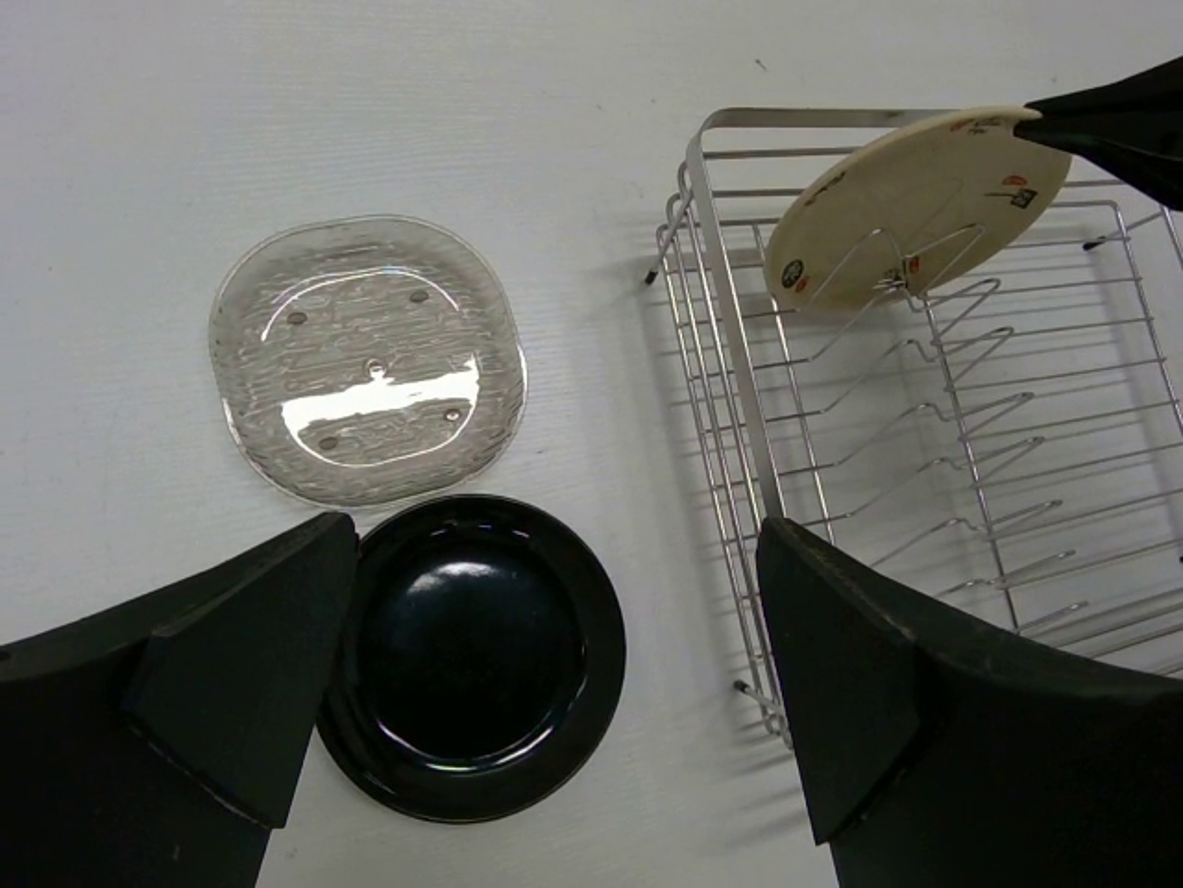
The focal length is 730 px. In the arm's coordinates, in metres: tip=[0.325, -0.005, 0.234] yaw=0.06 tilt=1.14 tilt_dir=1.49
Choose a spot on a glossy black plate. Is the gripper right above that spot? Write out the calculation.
Glossy black plate: pixel (474, 692)
Going straight down, the gripper lands at: (438, 584)
Gap right in the picture ≈ 0.020 m
Gap up in the picture ≈ -0.051 m
Picture right, in the arm's axes = (cos(yaw), sin(yaw)) = (cos(0.06), sin(0.06)) = (0.998, 0.060)
Picture up, in the arm's axes = (-sin(yaw), cos(yaw)) = (-0.060, 0.998)
Move = gap right × picture right + gap up × picture up = 0.020 × (0.998, 0.060) + (-0.051) × (-0.060, 0.998) = (0.023, -0.050) m
Target = tip + move = (0.325, -0.005) + (0.023, -0.050) = (0.348, -0.055) m
Length of the move = √(0.023² + (-0.050)²) = 0.055 m
Lined up (within 0.02 m)? 0.055 ≥ 0.02, so no
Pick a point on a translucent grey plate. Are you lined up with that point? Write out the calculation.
Translucent grey plate: pixel (366, 352)
Going straight down, the gripper lands at: (438, 584)
Gap right in the picture ≈ -0.041 m
Gap up in the picture ≈ 0.116 m
Picture right, in the arm's axes = (cos(yaw), sin(yaw)) = (cos(0.06), sin(0.06)) = (0.998, 0.060)
Picture up, in the arm's axes = (-sin(yaw), cos(yaw)) = (-0.060, 0.998)
Move = gap right × picture right + gap up × picture up = -0.041 × (0.998, 0.060) + 0.116 × (-0.060, 0.998) = (-0.048, 0.113) m
Target = tip + move = (0.325, -0.005) + (-0.048, 0.113) = (0.277, 0.108) m
Length of the move = √((-0.048)² + 0.113²) = 0.123 m
Lined up (within 0.02 m)? 0.123 ≥ 0.02, so no
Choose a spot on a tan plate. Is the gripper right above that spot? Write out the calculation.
Tan plate: pixel (926, 202)
Going straight down, the gripper lands at: (438, 584)
Gap right in the picture ≈ 0.233 m
Gap up in the picture ≈ 0.195 m
Picture right, in the arm's axes = (cos(yaw), sin(yaw)) = (cos(0.06), sin(0.06)) = (0.998, 0.060)
Picture up, in the arm's axes = (-sin(yaw), cos(yaw)) = (-0.060, 0.998)
Move = gap right × picture right + gap up × picture up = 0.233 × (0.998, 0.060) + 0.195 × (-0.060, 0.998) = (0.221, 0.209) m
Target = tip + move = (0.325, -0.005) + (0.221, 0.209) = (0.546, 0.204) m
Length of the move = √(0.221² + 0.209²) = 0.304 m
Lined up (within 0.02 m)? 0.304 ≥ 0.02, so no
